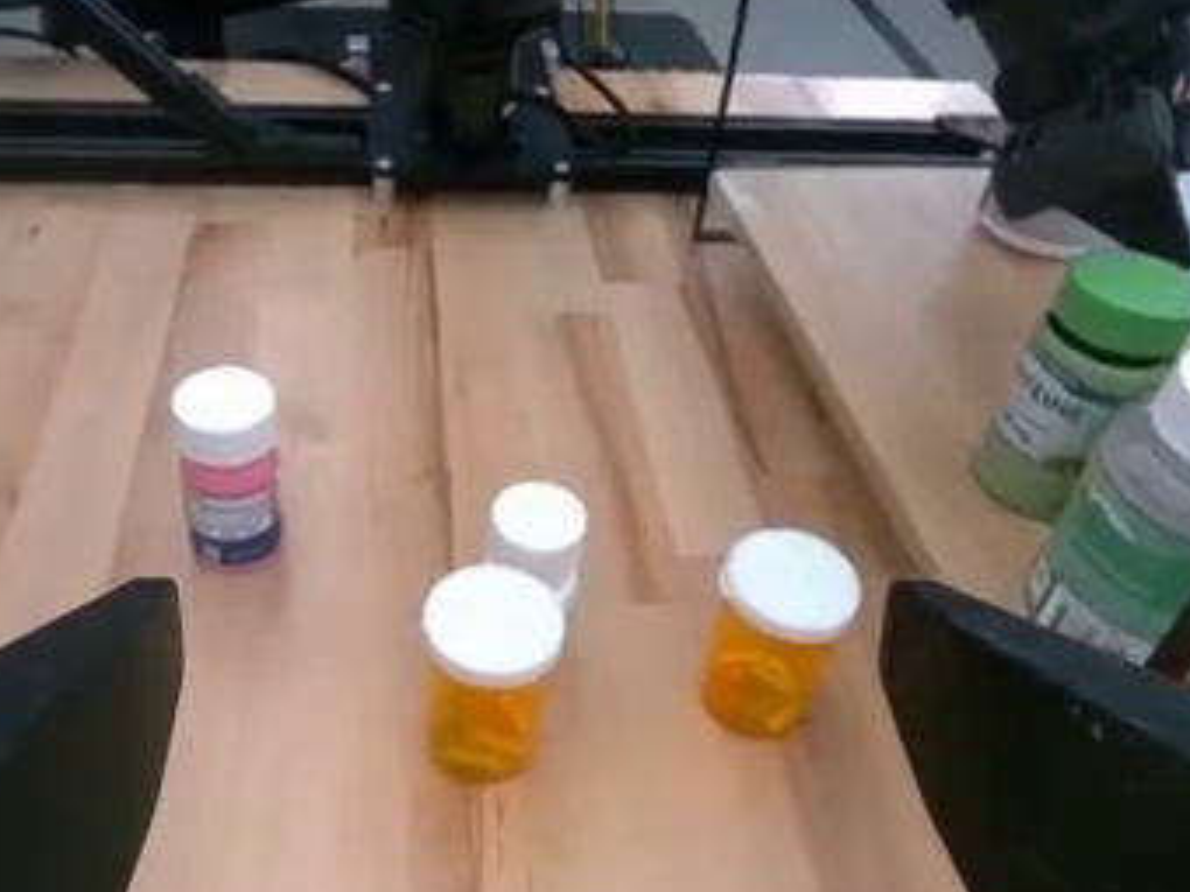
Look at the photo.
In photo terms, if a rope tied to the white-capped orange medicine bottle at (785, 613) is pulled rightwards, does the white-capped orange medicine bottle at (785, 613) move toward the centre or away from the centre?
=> away from the centre
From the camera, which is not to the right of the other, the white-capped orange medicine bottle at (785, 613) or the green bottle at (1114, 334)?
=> the white-capped orange medicine bottle
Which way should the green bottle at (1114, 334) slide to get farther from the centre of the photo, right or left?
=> right
